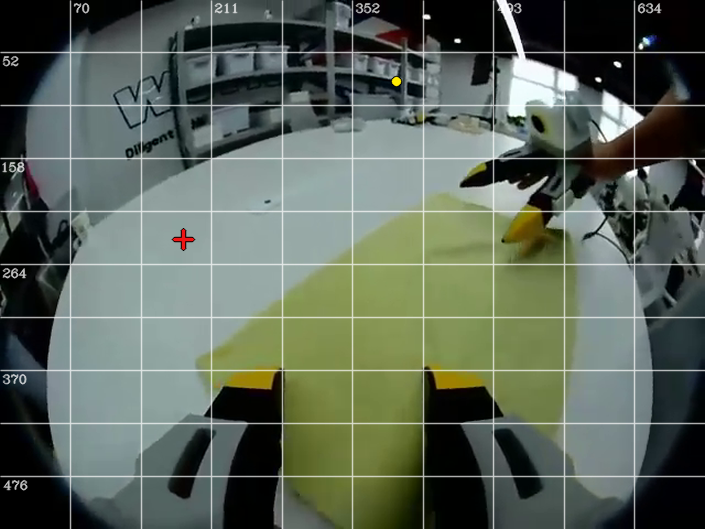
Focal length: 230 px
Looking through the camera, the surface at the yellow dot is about 113.7 inches away.
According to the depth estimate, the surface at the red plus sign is 10.4 inches from the camera.
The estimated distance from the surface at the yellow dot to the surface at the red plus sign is 158.0 inches.
